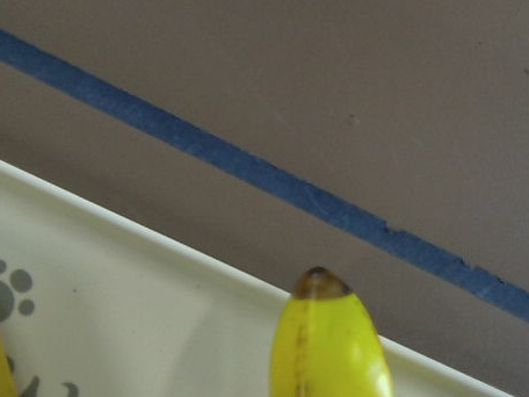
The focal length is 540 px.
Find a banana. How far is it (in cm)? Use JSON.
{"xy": [331, 396], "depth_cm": 12.1}
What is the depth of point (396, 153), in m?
0.196
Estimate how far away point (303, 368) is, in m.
0.124
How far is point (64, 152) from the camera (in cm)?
18.1
